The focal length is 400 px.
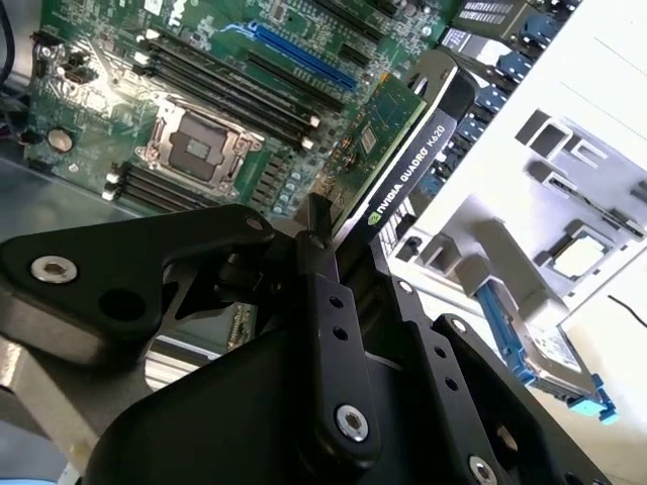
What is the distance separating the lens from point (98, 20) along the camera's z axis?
31.3 centimetres

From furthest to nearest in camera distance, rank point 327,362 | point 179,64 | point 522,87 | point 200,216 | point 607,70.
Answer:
point 607,70 > point 179,64 > point 522,87 > point 200,216 > point 327,362

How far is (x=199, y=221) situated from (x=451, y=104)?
0.081 meters

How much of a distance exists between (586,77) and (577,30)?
214 mm

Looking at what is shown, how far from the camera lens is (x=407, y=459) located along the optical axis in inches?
2.71

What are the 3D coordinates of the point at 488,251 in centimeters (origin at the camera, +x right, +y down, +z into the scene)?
(17.4, 1.0, 41.7)

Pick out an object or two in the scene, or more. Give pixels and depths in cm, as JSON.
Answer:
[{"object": "gpu", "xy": [400, 151], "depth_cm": 12.3}]

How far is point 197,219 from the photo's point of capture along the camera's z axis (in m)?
0.097

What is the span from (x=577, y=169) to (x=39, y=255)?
1.488 feet

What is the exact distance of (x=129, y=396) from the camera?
0.210ft

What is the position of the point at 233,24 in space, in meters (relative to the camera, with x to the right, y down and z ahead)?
(-0.071, -0.172, 0.315)

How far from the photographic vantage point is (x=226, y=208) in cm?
10.7

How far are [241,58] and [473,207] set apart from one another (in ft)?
0.895

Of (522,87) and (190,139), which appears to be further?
(190,139)

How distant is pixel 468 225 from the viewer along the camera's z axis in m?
0.436

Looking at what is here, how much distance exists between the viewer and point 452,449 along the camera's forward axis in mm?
66

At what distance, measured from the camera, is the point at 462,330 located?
111 mm

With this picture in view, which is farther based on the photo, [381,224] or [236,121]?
[236,121]
